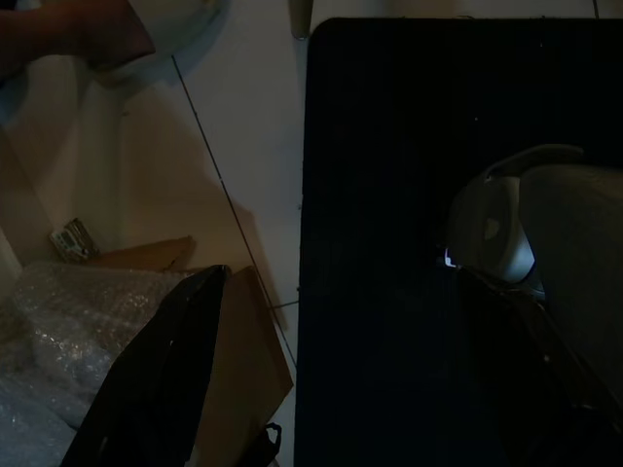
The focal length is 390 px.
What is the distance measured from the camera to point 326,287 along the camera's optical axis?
0.71m

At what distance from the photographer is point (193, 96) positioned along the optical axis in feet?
2.12

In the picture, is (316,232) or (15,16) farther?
(316,232)

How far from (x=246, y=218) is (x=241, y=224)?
0.049 feet

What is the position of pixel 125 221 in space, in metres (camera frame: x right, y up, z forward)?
(-0.357, 0.023, 0.730)

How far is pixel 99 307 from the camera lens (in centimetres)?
43.9

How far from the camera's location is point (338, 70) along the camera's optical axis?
0.59m

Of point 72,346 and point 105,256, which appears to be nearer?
point 72,346

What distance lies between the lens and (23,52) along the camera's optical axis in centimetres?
49.3

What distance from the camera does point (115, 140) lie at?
2.251 ft

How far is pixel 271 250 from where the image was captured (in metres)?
0.71

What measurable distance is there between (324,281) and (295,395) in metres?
0.27

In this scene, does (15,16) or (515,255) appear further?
(15,16)

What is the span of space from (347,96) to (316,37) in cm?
9.7

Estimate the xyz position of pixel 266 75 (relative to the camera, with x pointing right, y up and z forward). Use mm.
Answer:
(-76, 251, 616)

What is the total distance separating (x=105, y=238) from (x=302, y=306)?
1.315 ft

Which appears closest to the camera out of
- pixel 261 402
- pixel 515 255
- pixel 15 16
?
pixel 515 255

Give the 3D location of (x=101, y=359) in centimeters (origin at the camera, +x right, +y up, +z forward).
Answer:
(-22.0, -13.1, 39.7)

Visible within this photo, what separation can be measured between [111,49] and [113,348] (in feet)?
1.49

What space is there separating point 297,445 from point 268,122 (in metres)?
0.68

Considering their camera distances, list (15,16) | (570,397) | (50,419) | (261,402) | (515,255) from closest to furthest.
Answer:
1. (570,397)
2. (515,255)
3. (50,419)
4. (15,16)
5. (261,402)

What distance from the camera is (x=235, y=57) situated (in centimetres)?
61.6

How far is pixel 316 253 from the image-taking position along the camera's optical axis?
0.69m
